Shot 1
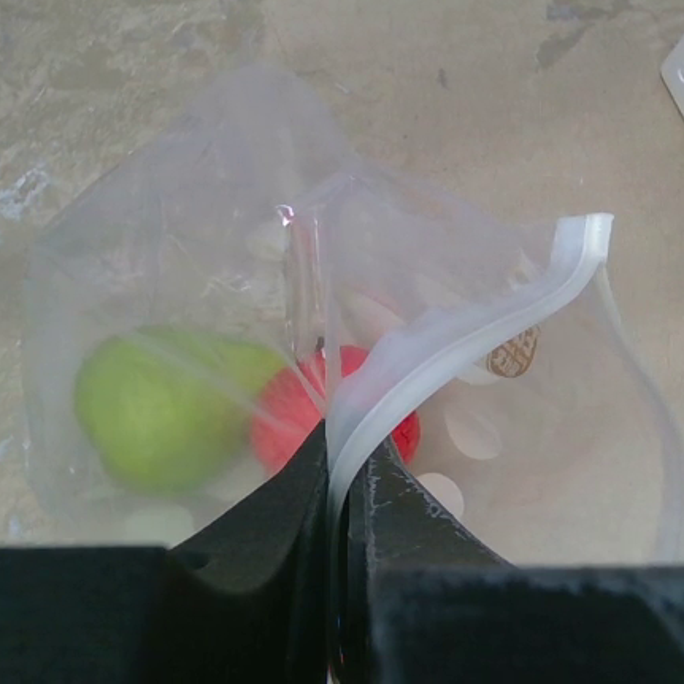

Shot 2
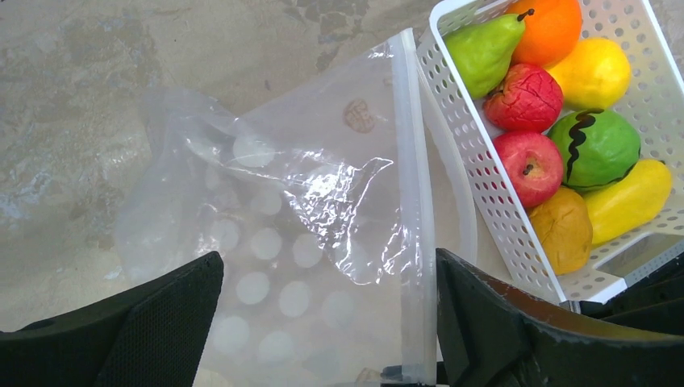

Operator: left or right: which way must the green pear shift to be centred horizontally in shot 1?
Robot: right
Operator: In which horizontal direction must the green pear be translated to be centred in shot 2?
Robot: left
